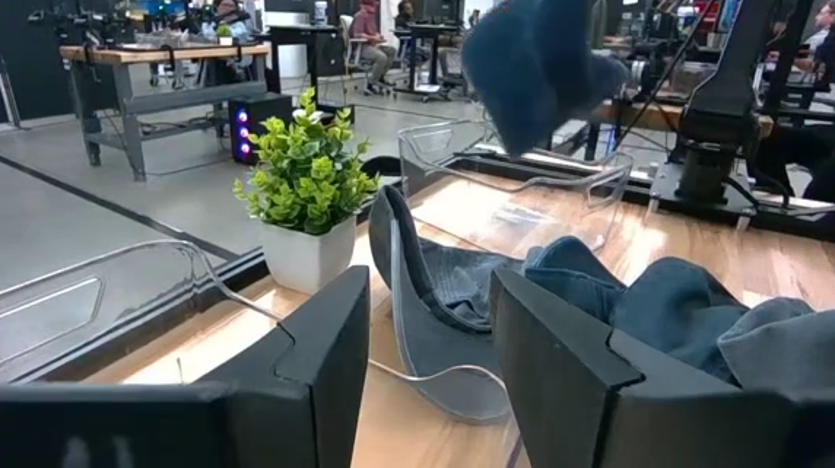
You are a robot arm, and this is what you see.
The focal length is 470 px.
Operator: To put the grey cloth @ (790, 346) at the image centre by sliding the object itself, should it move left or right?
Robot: Left
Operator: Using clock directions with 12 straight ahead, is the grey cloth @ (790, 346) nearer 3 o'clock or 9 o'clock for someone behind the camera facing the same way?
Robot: 3 o'clock
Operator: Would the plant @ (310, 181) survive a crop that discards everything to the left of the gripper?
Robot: No
